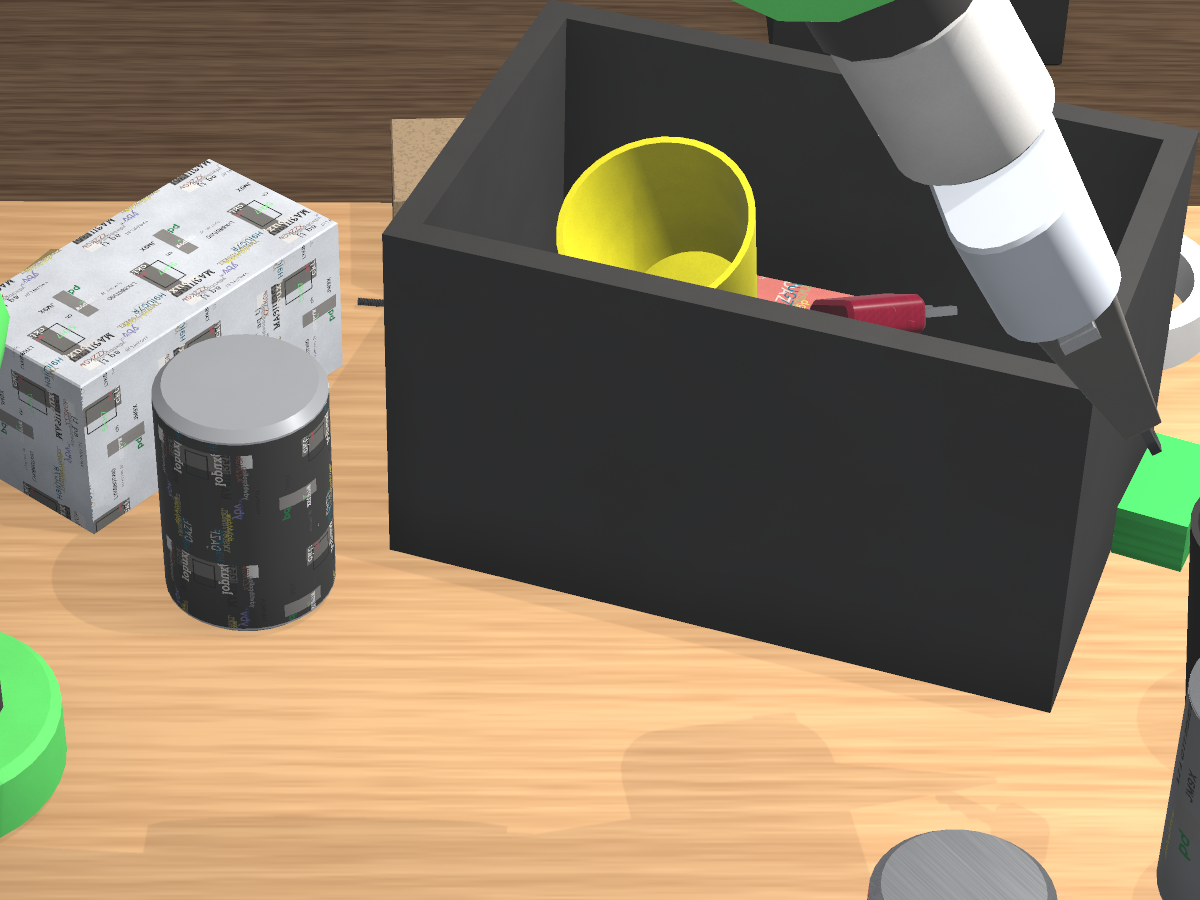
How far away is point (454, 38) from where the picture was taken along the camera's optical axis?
301.2 cm

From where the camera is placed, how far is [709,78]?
5.067 ft

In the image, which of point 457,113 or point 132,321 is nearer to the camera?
point 132,321

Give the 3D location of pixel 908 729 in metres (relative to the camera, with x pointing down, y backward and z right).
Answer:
(0.117, -1.437, 0.129)

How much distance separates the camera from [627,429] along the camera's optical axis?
1.433 metres

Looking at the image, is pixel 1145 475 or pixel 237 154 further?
pixel 237 154

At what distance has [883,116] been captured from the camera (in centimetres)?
115.1

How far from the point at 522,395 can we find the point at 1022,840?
0.909ft

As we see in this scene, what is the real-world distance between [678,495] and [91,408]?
0.259 m

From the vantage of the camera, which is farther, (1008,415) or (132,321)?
(132,321)

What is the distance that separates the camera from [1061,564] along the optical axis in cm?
139.7

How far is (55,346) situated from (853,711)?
1.248 ft

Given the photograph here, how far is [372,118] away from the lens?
2.909 m

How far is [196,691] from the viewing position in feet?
4.746

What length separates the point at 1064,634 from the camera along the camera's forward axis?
4.694 ft

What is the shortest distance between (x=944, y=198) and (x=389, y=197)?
5.511 ft

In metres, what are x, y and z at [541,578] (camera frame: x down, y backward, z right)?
(0.056, -1.500, -0.026)
